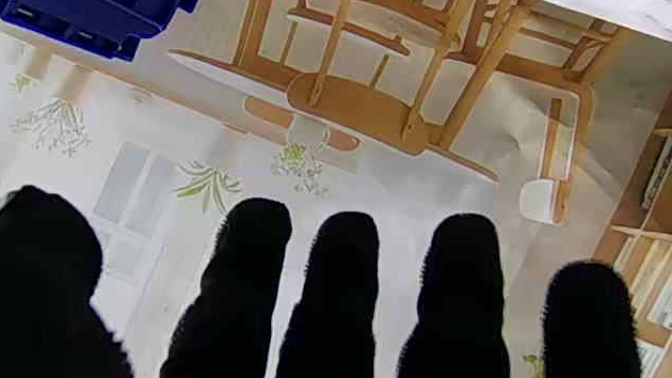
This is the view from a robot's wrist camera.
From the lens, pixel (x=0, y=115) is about 70 centimetres away.
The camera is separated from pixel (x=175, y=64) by 71 centimetres.
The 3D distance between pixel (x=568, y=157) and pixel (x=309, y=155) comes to 29 centimetres.
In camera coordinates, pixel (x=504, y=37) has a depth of 68 centimetres.
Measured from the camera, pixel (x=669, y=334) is 66 centimetres away.
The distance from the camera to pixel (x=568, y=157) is 68 centimetres.
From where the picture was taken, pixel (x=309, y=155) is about 69 centimetres away.
